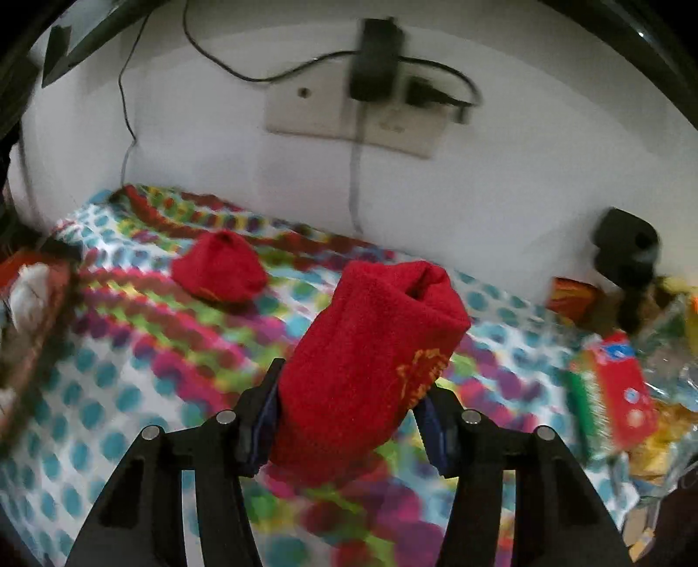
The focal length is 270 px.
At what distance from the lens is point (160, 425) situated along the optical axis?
11.6 centimetres

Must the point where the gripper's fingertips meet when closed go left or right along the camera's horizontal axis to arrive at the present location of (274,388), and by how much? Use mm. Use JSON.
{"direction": "left", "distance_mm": 28}

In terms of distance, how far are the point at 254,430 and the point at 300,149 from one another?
24.3cm

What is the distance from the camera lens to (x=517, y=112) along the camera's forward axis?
162 mm

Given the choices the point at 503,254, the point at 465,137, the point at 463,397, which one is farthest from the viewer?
the point at 503,254

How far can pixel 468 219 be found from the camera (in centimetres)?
24.7

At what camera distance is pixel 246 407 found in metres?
0.080

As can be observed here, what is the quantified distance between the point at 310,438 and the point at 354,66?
0.782 ft

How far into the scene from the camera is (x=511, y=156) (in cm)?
19.3

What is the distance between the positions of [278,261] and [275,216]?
0.255 feet

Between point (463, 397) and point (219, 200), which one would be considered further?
point (219, 200)

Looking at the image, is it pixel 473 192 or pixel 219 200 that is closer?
pixel 473 192

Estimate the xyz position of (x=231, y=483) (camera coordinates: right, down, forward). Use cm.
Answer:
(-2.8, 4.6, 4.9)

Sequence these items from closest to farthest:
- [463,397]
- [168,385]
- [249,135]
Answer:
[168,385] → [463,397] → [249,135]

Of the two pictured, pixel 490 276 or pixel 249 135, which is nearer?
pixel 249 135

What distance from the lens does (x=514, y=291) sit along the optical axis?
0.288m

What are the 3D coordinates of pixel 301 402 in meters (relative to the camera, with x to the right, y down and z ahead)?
(-0.016, 0.036, 0.086)

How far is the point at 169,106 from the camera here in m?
0.201

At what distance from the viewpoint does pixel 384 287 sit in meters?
0.081

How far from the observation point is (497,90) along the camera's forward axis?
0.505 ft

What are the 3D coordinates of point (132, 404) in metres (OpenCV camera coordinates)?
(-0.136, 0.069, 0.119)

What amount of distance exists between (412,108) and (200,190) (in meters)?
0.254

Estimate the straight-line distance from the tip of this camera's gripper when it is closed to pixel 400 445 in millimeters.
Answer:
61

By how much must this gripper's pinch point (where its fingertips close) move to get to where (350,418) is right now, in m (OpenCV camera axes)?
(0.000, 0.004, -0.048)

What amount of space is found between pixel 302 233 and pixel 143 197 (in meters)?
0.239

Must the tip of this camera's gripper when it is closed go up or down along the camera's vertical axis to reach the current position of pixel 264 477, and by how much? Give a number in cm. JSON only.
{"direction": "down", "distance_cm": 6.0}

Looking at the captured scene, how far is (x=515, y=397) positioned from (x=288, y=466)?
17.6cm
